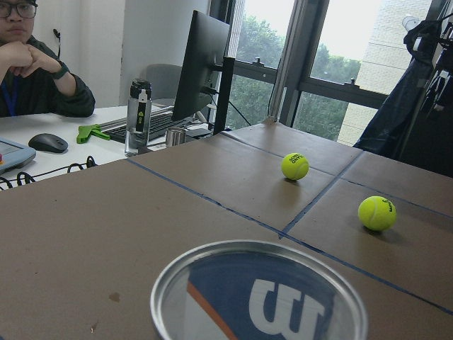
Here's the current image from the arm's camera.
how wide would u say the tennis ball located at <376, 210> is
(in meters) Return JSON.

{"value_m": 0.067}

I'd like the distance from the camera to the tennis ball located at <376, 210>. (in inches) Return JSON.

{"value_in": 24.4}

